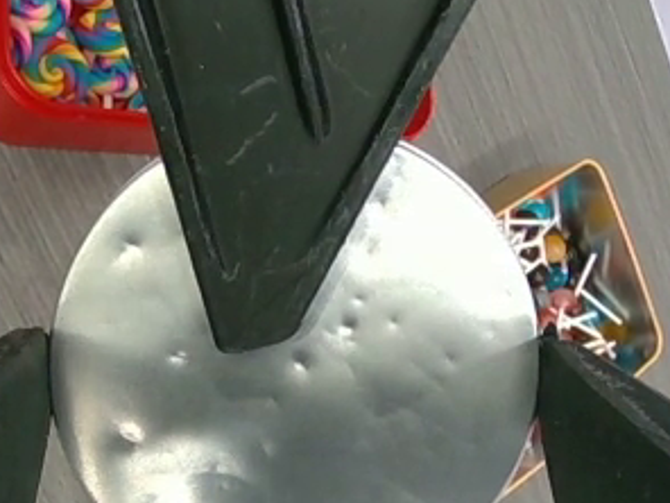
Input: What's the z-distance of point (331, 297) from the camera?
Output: Approximately 144 millimeters.
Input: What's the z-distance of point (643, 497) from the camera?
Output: Approximately 102 millimeters.
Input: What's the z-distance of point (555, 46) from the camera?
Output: Approximately 517 millimeters.
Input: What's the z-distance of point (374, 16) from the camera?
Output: Approximately 132 millimeters.
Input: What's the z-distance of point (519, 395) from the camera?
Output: Approximately 146 millimeters.
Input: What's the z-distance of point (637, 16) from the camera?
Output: Approximately 563 millimeters.
